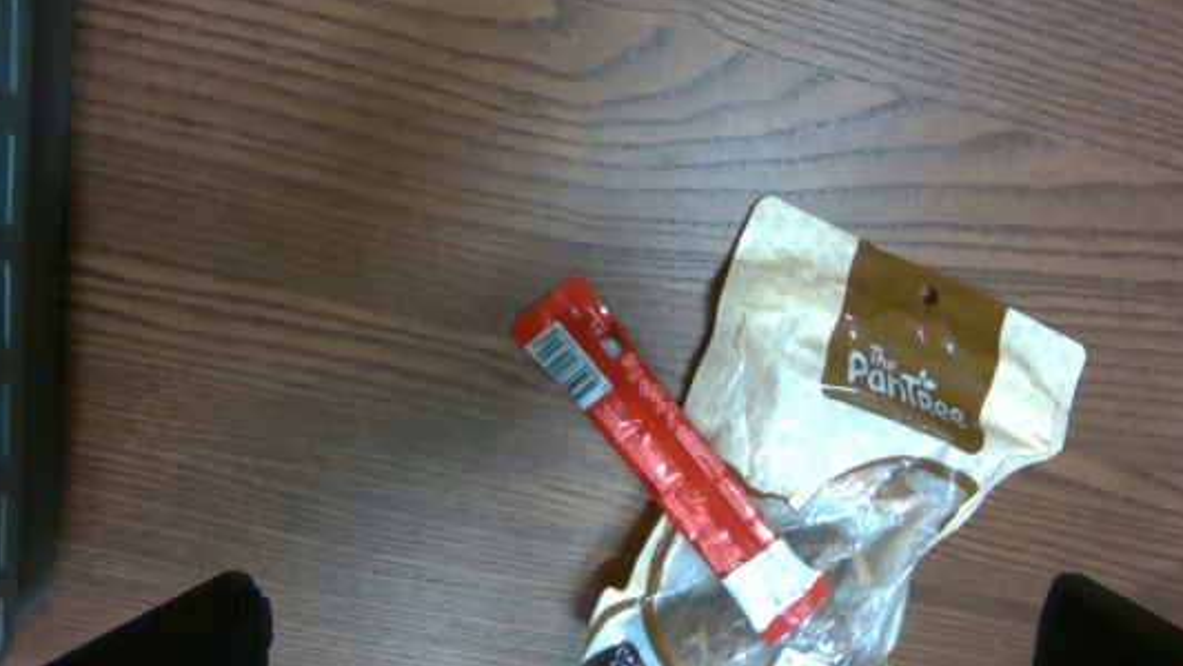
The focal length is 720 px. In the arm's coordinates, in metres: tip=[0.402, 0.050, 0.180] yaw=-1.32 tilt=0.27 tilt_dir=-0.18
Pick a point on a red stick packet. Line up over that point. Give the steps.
Red stick packet: pixel (567, 331)
Where the gripper would land: (585, 351)
Offset right in the image ≈ -0.007 m
Offset up in the image ≈ 0.008 m
Image right, in the arm's axes = (cos(yaw), sin(yaw)) = (cos(-1.32), sin(-1.32)) = (0.248, -0.969)
Image up, in the arm's axes = (-sin(yaw), cos(yaw)) = (0.969, 0.248)
Move = offset right × image right + offset up × image up = -0.007 × (0.248, -0.969) + 0.008 × (0.969, 0.248) = (0.006, 0.009) m
New position = tip + move = (0.402, 0.050) + (0.006, 0.009) = (0.408, 0.059) m
Length of the move = √(0.006² + 0.009²) = 0.011 m
Already lined up (within 0.02 m)? 0.011 < 0.02, so yes
